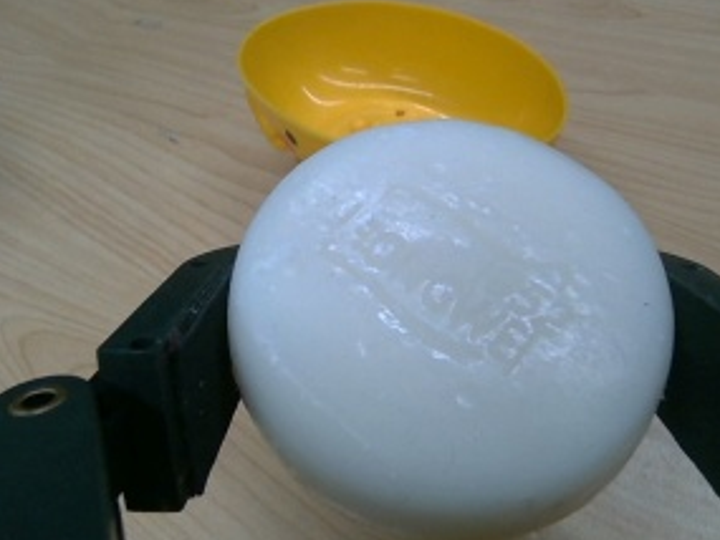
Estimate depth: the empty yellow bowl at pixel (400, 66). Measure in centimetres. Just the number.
21.2

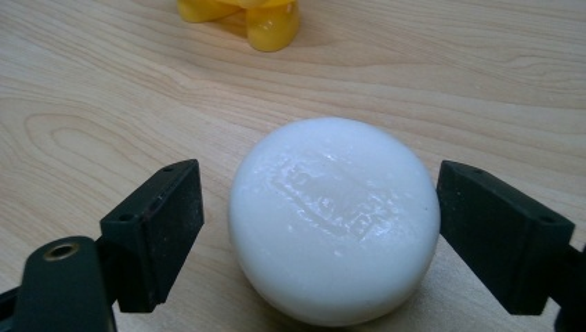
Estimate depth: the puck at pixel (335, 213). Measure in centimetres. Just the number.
8.4

